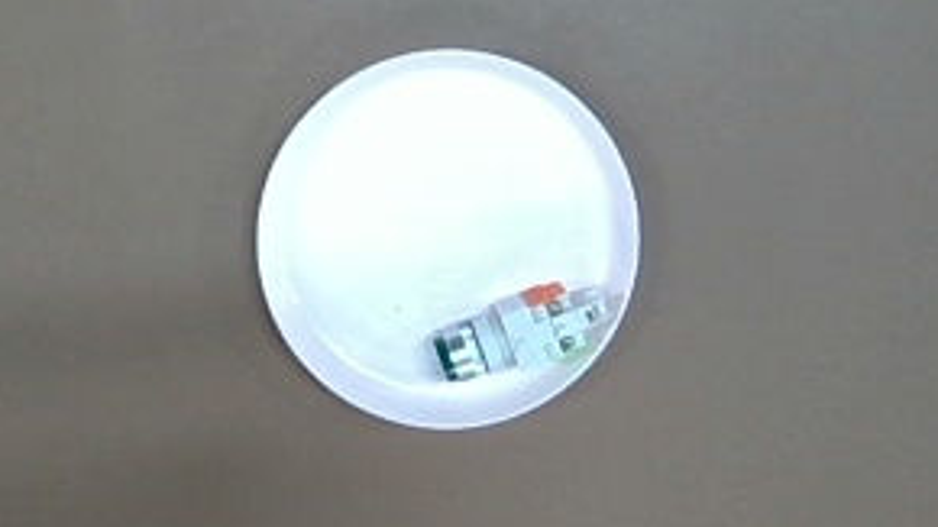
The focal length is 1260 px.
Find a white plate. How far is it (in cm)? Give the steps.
Location: (444, 185)
Opposite edges: (260, 239), (638, 239)
Apparent span = 638 - 260 = 378 px
Physical span ~ 18.5 cm
Depth = focal length * physical span / apparent span = 1260 * 18.5 / 378 = 61.7 cm
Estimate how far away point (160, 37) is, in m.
0.616
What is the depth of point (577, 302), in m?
0.612
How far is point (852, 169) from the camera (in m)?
0.615
